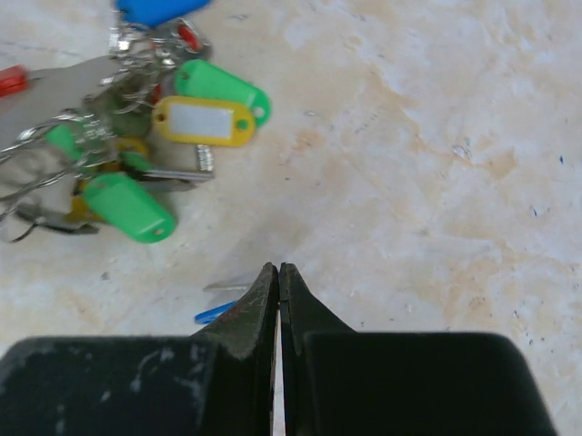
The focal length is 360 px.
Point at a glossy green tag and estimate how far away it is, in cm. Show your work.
Position in the image: (198, 79)
Edges: (177, 71), (270, 108)
Size in the image = sqrt((270 - 177)^2 + (108 - 71)^2) = 100 px
True size: about 4.9 cm
Depth = focal length * true size / size in the image = 360 * 4.9 / 100 = 17.6 cm
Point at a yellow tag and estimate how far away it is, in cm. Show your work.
Position in the image: (191, 120)
Edges: (152, 116), (255, 126)
Size in the image = sqrt((255 - 152)^2 + (126 - 116)^2) = 103 px
True size: about 5.0 cm
Depth = focal length * true size / size in the image = 360 * 5.0 / 103 = 17.5 cm
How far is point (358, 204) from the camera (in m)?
0.19
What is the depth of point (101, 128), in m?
0.16
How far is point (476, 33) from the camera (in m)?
0.20
